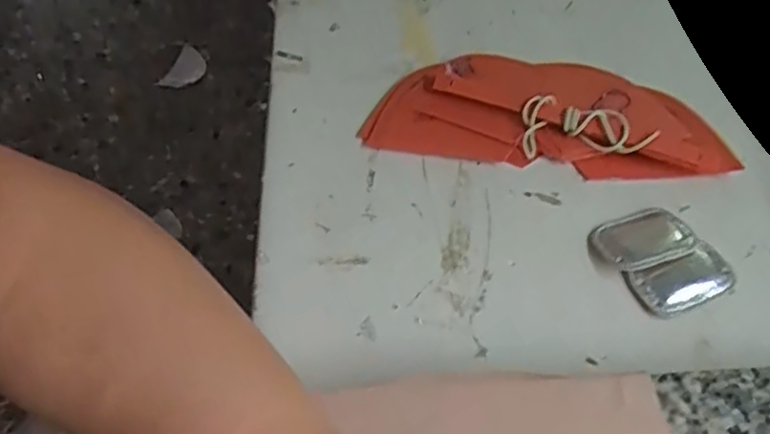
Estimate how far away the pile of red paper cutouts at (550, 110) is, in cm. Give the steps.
Edges: (370, 112), (742, 168)
Real span ≈ 21.5 cm
Span in the image = √((742 - 370)² + (168 - 112)²) = 376 px
Focal length ≈ 680 px
Depth = focal length × real span / span in the image = 680 × 21.5 / 376 = 38.9 cm
